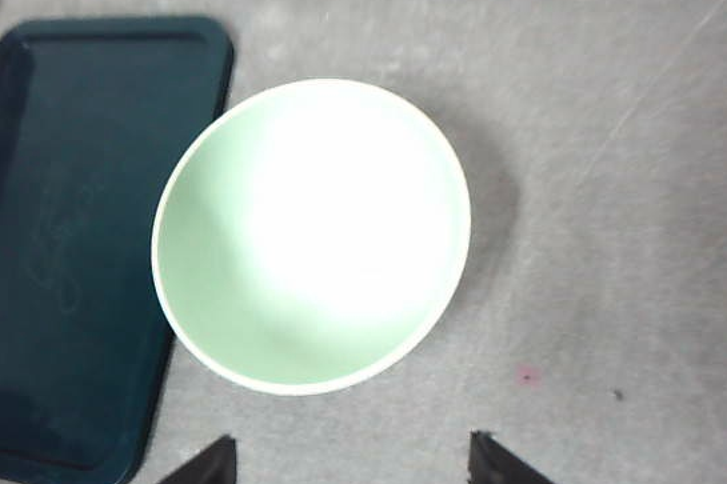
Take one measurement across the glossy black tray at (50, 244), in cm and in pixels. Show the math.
Actual span ~ 26.5 cm
Edge pixels: (9, 478), (109, 17)
Span in pixels = sqrt((109 - 9)**2 + (478 - 17)**2) = 472 px
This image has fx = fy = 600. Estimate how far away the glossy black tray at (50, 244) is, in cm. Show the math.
Distance from the camera = focal length * actual span / span in pixels = 600 * 26.5 / 472 = 33.7 cm
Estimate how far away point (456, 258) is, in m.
0.243
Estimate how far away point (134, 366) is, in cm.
30.8
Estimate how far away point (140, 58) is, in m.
0.352
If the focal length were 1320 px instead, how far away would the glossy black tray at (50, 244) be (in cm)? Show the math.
Distance from the camera = focal length * actual span / span in pixels = 1320 * 26.5 / 472 = 74.1 cm
